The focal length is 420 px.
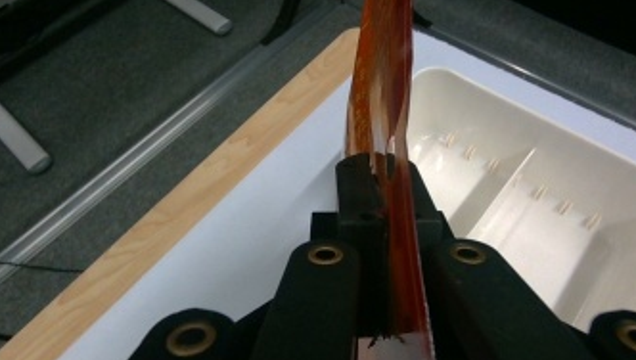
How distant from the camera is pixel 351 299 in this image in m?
0.06

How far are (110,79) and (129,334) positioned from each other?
1301mm

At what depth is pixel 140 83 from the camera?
1.43 meters

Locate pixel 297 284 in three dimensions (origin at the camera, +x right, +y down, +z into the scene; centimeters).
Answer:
(-0.3, 1.7, 6.7)

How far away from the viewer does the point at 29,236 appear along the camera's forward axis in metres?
1.17

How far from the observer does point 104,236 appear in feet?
3.77

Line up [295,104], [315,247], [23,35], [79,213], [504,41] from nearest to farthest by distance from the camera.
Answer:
[315,247]
[295,104]
[79,213]
[504,41]
[23,35]

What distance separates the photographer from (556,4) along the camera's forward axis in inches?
47.61

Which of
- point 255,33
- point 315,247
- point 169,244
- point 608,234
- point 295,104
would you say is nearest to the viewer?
point 315,247

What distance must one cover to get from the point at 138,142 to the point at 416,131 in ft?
3.52

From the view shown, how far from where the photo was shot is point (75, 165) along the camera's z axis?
4.198ft

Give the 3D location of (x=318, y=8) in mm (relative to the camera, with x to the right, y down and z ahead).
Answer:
(4, -637, 1533)

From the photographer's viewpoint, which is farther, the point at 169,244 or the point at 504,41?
the point at 504,41

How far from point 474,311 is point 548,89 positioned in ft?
4.57

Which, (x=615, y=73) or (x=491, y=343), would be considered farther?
(x=615, y=73)

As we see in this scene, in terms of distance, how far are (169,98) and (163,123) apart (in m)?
0.11

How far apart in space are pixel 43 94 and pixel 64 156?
0.31 m

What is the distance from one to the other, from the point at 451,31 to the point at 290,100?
3.581ft

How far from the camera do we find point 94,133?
133.5 centimetres

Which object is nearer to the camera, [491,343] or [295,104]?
[491,343]

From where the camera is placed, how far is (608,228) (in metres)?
0.36

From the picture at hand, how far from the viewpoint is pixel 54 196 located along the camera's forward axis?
1.23 metres

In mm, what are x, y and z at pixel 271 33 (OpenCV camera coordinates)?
(-163, -514, 1455)
